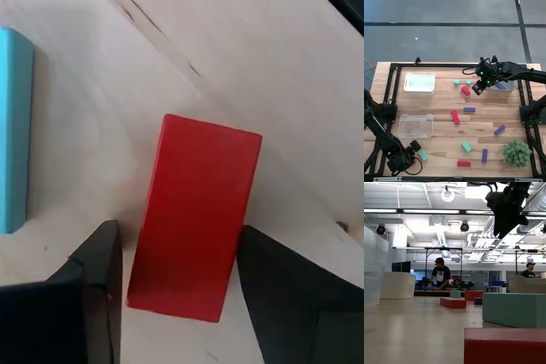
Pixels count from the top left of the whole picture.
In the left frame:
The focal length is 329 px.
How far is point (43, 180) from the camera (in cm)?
10.5
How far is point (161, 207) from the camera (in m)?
0.09
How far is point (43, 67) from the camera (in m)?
0.10
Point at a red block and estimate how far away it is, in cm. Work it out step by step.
Position in the image: (196, 216)
Endpoints: (173, 316), (213, 124)
Span in the image = sqrt((213 - 173)^2 + (316 - 124)^2) = 196 px
True span: about 5.7 cm
Depth = focal length * true span / span in the image = 329 * 5.7 / 196 = 9.6 cm
